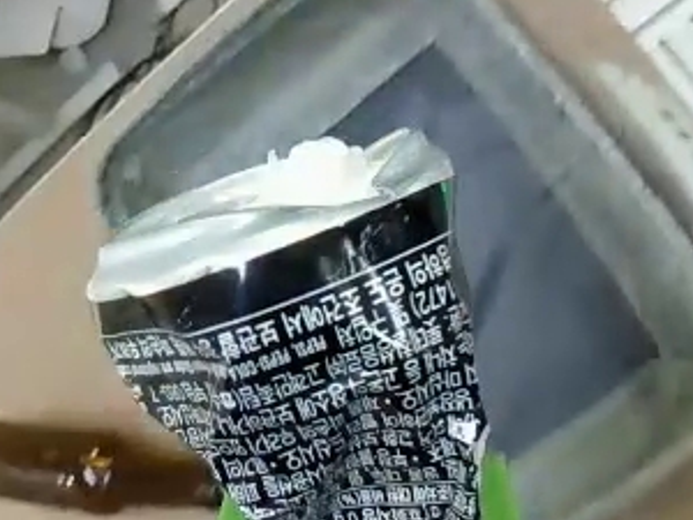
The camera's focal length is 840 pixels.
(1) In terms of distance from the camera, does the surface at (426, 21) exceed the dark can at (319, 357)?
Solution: Yes.
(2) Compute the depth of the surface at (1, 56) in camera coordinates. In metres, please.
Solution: About 1.97 m.
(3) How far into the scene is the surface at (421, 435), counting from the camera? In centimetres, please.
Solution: About 11 cm.
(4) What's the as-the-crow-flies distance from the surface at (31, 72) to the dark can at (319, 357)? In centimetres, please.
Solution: About 212 cm.
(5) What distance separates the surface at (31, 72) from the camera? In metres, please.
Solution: About 2.00 m.
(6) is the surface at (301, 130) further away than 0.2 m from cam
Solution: Yes.
